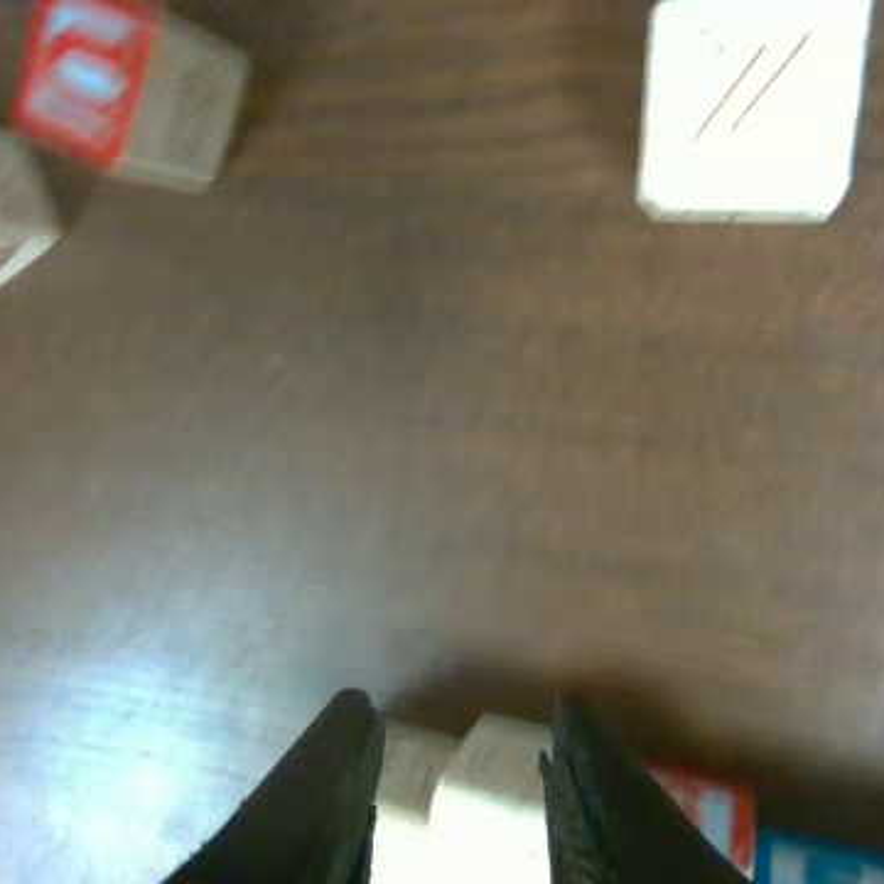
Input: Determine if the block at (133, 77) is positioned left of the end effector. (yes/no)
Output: yes
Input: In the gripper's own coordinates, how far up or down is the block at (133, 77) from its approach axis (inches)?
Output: Up: 2.8 in.
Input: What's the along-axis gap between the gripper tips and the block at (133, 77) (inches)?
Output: Approximately 3.9 in.
